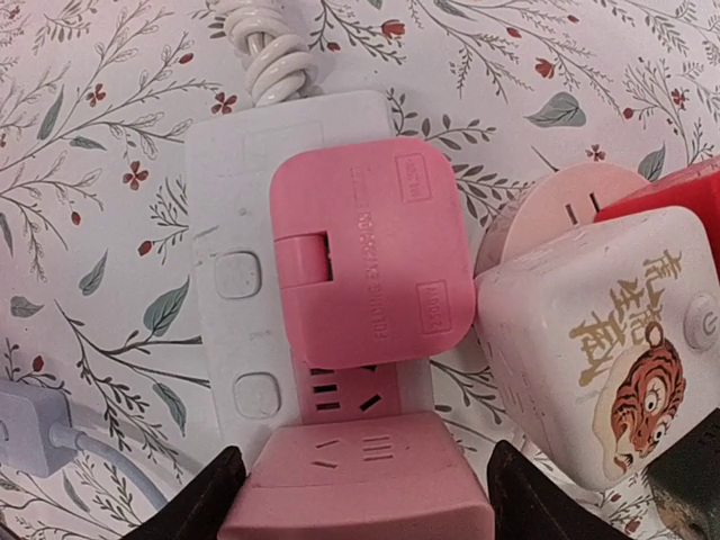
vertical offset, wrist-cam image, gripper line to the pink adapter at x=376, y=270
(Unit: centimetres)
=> up 4.2
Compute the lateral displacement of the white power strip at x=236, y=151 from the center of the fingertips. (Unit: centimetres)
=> left 4.5
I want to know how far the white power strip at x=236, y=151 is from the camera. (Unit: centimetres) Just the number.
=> 12.6
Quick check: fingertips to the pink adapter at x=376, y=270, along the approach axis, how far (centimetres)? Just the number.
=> 3.4
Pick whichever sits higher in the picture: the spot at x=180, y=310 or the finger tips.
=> the spot at x=180, y=310
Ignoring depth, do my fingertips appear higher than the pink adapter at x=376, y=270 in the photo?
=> no
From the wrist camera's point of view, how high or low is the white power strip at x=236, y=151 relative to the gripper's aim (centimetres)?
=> up 7.2
